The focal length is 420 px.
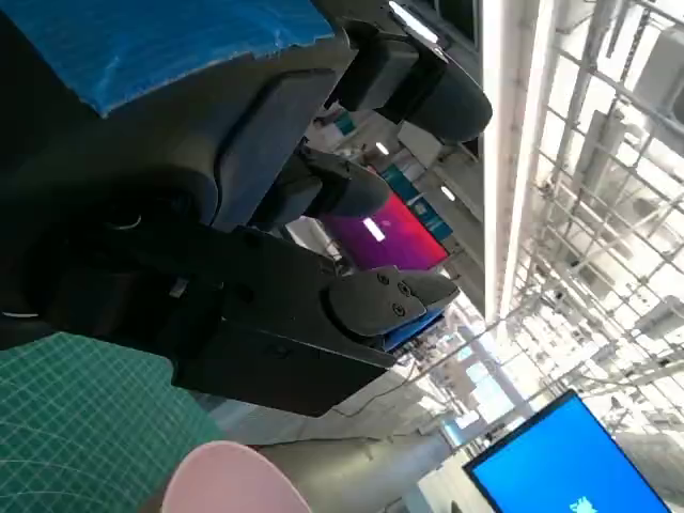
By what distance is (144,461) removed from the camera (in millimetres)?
338

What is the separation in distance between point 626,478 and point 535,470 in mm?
219

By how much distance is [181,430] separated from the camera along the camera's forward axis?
0.407m

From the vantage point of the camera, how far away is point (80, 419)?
12.01 inches

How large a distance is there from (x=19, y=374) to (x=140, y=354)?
0.142 m

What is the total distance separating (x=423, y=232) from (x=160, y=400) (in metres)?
1.562

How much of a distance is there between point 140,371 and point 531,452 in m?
1.030

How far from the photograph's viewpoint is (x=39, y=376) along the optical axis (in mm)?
294

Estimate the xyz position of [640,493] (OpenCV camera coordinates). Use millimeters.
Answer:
(743, 580, 1029)

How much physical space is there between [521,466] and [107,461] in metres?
1.059

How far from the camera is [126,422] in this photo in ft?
1.134

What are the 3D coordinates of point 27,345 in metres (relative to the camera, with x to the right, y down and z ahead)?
(-0.229, 0.063, 0.303)

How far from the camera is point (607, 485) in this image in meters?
1.038

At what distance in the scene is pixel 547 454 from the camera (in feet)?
3.490

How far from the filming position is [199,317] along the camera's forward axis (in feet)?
0.229

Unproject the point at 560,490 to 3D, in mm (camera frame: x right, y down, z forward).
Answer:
(554, 582, 1045)

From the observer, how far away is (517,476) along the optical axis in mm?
1059

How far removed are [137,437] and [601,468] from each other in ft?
3.771
